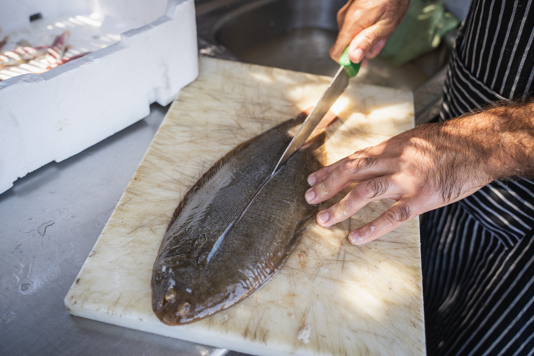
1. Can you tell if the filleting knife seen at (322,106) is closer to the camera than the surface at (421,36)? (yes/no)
Yes
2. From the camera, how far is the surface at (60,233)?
394 mm
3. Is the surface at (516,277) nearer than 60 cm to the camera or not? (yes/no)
Yes
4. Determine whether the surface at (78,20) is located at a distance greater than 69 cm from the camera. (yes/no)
No
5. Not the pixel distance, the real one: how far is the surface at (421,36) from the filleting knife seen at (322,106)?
356 mm
